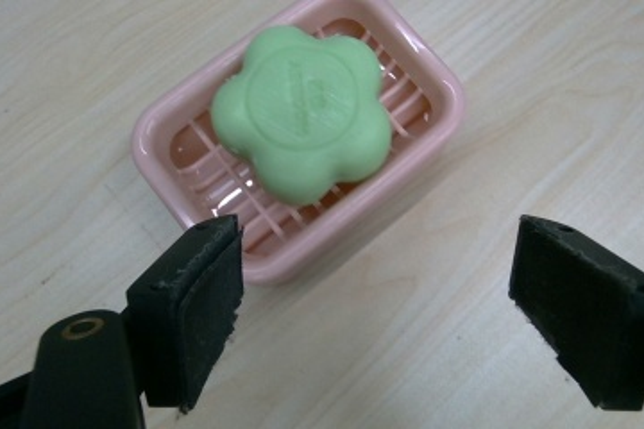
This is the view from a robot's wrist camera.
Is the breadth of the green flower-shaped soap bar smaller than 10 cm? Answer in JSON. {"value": true}
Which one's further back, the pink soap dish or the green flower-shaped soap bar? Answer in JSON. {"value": "pink soap dish"}
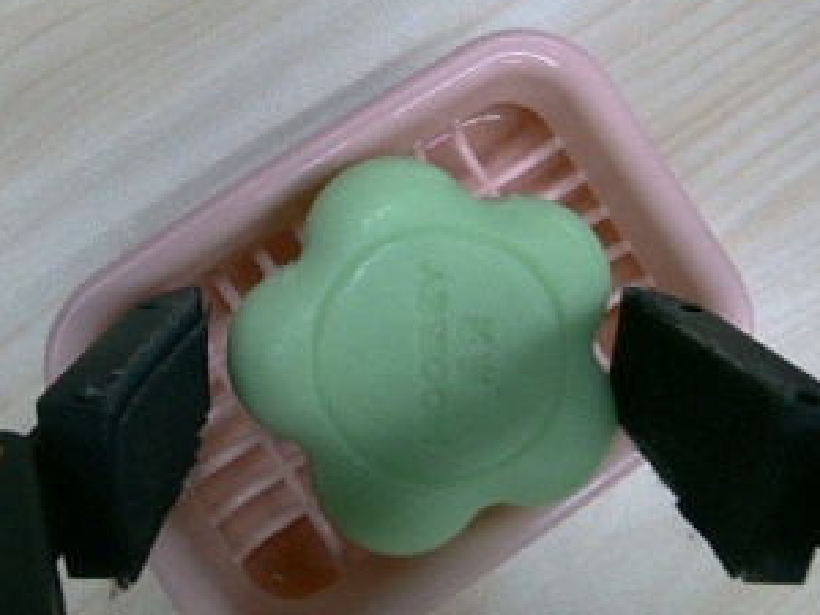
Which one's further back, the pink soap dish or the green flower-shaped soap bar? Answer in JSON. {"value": "pink soap dish"}
